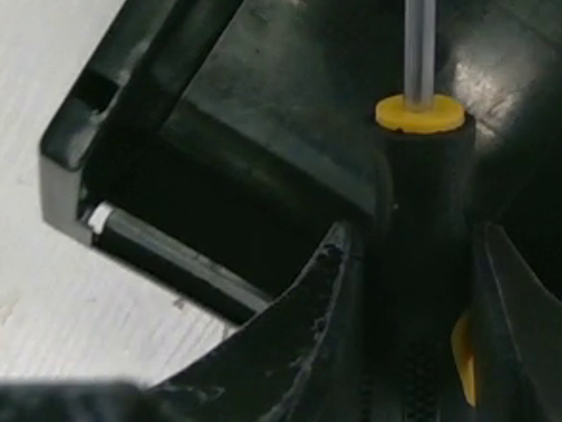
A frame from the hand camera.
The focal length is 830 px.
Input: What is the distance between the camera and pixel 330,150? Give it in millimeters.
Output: 245 millimeters
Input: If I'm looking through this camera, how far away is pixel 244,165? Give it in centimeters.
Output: 24.9 centimeters
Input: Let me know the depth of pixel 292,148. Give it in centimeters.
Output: 24.7 centimeters
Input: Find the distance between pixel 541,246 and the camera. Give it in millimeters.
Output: 206 millimeters
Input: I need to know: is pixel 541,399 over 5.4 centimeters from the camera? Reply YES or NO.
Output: YES
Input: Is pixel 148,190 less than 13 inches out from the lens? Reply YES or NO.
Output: YES
